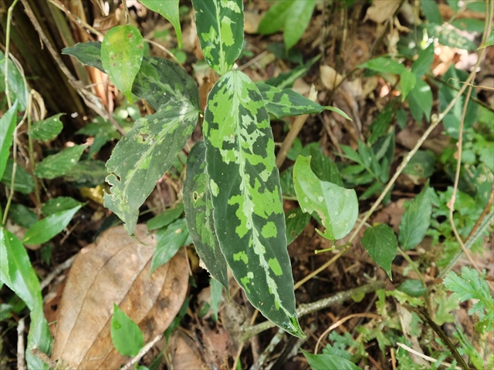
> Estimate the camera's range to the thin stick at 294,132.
40.6 centimetres
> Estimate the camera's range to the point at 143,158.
30.2 centimetres
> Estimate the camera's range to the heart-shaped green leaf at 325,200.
31.0 centimetres
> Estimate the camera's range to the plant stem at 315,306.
38.2 centimetres
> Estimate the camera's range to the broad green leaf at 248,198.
27.6 centimetres
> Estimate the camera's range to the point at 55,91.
44.3 centimetres
